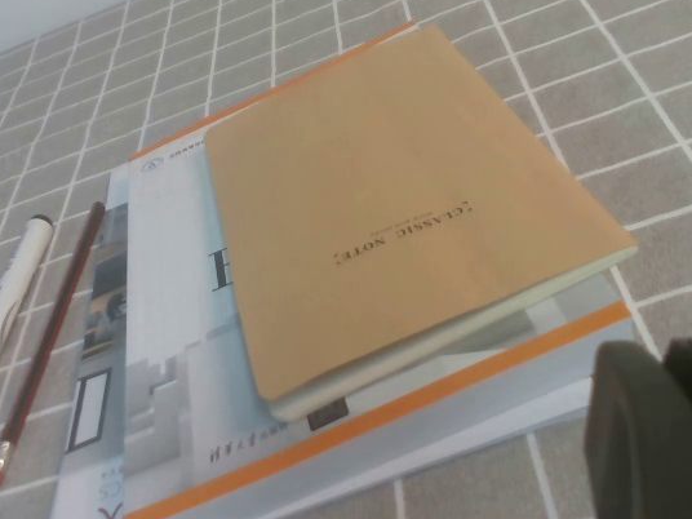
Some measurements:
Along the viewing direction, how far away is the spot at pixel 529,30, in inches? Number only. 17.8
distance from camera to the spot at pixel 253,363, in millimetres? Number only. 301
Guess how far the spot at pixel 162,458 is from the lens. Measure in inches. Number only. 11.9
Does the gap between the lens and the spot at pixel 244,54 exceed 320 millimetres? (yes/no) yes
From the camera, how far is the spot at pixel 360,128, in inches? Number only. 15.6
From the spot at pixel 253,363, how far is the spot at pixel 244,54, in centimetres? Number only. 33.4
